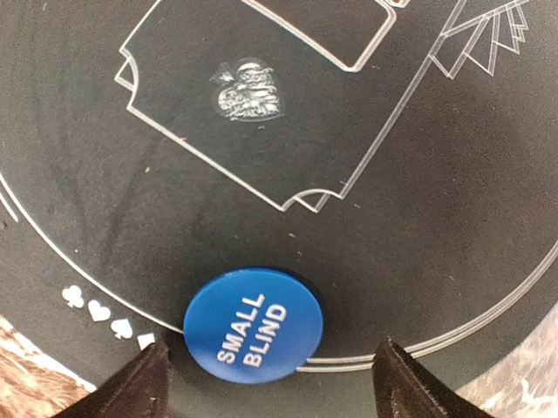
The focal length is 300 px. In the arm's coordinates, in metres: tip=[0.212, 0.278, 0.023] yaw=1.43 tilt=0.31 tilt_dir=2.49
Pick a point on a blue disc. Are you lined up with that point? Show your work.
Blue disc: pixel (255, 322)
Spot straight below the gripper: (269, 351)
Gap right in the picture ≈ -0.005 m
Gap up in the picture ≈ 0.013 m
Picture right, in the arm's axes = (cos(yaw), sin(yaw)) = (cos(1.43), sin(1.43)) = (0.140, 0.990)
Picture up, in the arm's axes = (-sin(yaw), cos(yaw)) = (-0.990, 0.140)
Move = gap right × picture right + gap up × picture up = -0.005 × (0.140, 0.990) + 0.013 × (-0.990, 0.140) = (-0.014, -0.003) m
Goal = tip + move = (0.212, 0.278) + (-0.014, -0.003) = (0.198, 0.275) m
Distance to move = √((-0.014)² + (-0.003)²) = 0.014 m
Lined up (within 0.02 m)? 0.014 < 0.02, so yes
